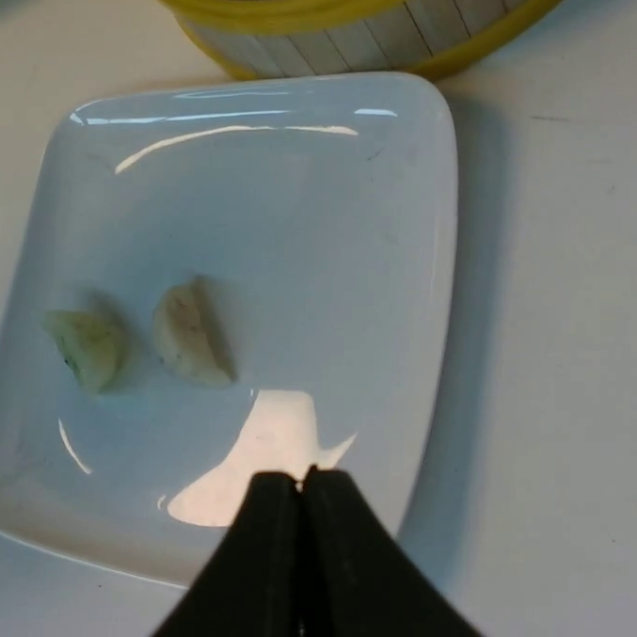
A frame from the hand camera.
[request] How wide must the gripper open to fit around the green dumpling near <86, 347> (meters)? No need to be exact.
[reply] 0.03 m
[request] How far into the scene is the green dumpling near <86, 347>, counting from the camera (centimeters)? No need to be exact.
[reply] 41 cm
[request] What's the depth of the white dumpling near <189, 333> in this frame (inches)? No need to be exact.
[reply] 15 in
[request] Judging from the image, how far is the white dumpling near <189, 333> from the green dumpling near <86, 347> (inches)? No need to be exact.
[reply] 2 in
